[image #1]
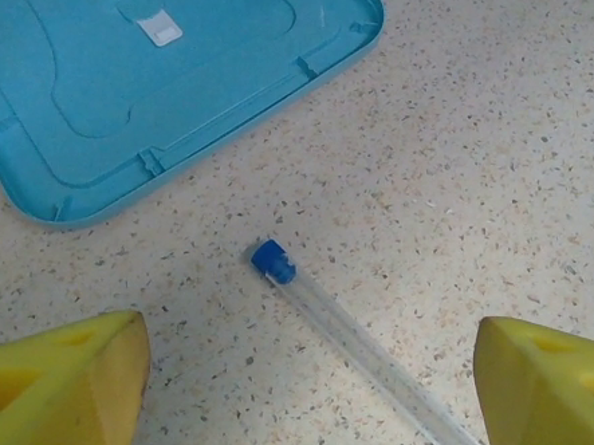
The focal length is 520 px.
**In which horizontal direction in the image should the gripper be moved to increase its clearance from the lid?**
right

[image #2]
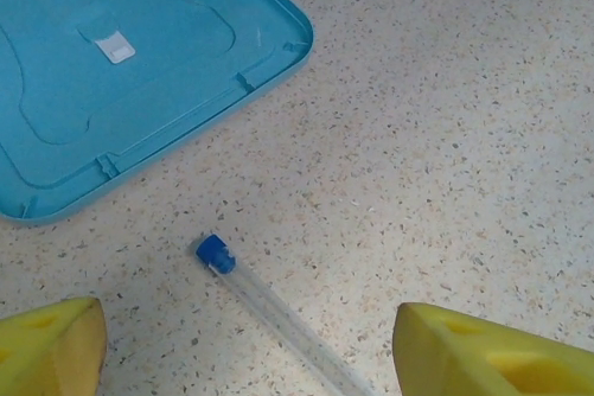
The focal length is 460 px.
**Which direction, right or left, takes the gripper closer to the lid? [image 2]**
left

